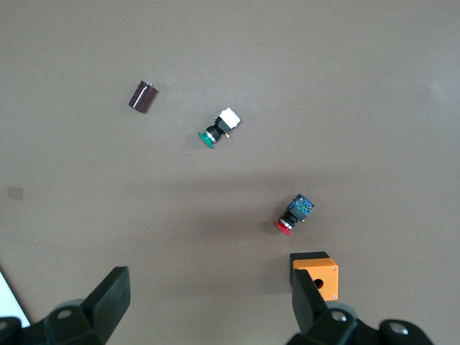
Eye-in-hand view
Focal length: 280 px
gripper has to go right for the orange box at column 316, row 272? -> Yes
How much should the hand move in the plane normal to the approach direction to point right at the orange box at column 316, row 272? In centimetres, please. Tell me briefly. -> It's 17.2 centimetres to the right and 16.4 centimetres down.
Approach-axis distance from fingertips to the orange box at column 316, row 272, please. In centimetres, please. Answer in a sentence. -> Projected onto the approach axis, the distance from the fingertips to the orange box at column 316, row 272 comes to 33.5 centimetres.
